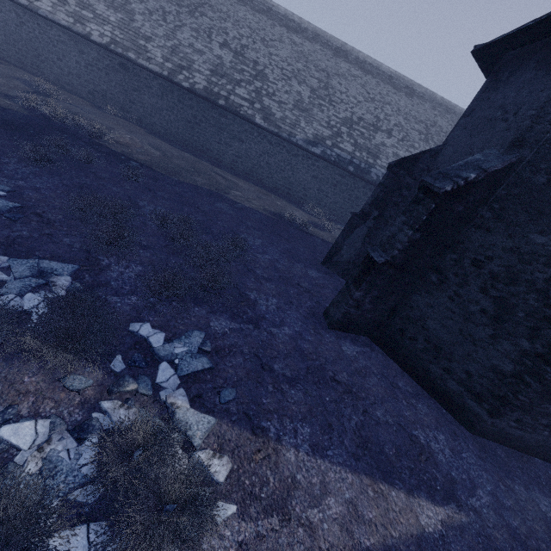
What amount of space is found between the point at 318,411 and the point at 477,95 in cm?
888

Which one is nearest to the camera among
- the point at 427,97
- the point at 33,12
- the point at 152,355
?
the point at 152,355

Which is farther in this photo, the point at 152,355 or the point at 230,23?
the point at 230,23

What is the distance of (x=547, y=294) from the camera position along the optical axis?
5.22m

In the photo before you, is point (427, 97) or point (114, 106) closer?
point (114, 106)

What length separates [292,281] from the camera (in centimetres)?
854

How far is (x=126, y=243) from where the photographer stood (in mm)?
6355

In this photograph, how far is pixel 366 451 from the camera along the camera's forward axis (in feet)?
15.6

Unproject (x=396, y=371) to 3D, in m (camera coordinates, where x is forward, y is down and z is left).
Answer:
(7.02, 2.45, -3.08)

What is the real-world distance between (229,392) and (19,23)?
21.7m

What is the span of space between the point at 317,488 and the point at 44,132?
13213 mm

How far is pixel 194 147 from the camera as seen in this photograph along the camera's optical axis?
52.9ft

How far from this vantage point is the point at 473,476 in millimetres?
5324

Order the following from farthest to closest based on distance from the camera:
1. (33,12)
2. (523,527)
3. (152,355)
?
(33,12) → (523,527) → (152,355)

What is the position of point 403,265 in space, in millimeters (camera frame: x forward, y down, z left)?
(6430, -231, -2984)

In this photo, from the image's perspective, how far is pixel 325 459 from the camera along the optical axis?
4352mm

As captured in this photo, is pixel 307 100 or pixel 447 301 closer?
pixel 447 301

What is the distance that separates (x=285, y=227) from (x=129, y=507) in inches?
415

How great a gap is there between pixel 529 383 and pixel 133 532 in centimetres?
708

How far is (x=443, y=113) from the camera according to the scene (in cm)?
1877

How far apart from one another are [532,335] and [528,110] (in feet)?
14.3

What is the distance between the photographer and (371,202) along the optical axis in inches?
359

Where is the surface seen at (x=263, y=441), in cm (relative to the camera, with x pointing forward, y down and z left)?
(417, 251, 18)
